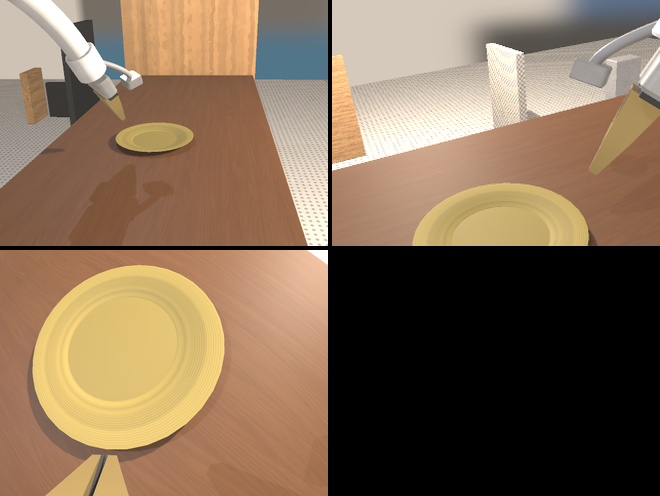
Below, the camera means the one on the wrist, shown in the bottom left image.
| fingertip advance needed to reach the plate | 0.134 m |
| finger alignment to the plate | Right: 0.002 m / up: 0.033 m |
